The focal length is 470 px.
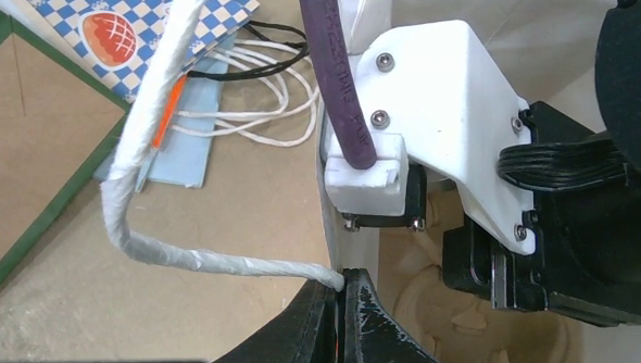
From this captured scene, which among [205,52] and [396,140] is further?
[205,52]

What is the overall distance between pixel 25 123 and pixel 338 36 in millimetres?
339

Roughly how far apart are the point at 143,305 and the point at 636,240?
1.125ft

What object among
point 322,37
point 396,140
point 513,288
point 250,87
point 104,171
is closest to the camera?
point 322,37

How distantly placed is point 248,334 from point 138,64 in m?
0.235

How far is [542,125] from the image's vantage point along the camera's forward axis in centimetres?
16.6

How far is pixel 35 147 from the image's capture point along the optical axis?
0.360 m

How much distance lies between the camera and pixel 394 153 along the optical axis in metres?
0.120

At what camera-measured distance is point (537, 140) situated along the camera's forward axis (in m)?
0.164

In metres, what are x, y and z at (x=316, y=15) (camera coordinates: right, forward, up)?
(0.000, 0.093, 0.032)

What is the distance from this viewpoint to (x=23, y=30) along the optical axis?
14.05 inches

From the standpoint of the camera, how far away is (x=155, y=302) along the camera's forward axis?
37.5 cm

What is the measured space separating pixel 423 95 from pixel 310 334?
7.6 cm

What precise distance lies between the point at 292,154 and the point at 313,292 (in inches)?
12.30

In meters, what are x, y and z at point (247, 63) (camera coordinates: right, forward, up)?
(-0.067, 0.447, 0.109)

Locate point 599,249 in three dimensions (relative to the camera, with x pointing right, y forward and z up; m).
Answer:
(0.094, 0.148, -0.023)

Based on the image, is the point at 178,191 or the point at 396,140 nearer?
the point at 396,140

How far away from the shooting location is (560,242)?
154 millimetres

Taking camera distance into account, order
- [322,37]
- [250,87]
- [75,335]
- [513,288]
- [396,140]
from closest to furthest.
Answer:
[322,37]
[396,140]
[513,288]
[75,335]
[250,87]

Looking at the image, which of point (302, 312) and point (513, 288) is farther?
point (513, 288)

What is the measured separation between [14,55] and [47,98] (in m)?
0.034

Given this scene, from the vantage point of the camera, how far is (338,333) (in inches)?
4.10

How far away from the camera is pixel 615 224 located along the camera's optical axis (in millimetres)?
140
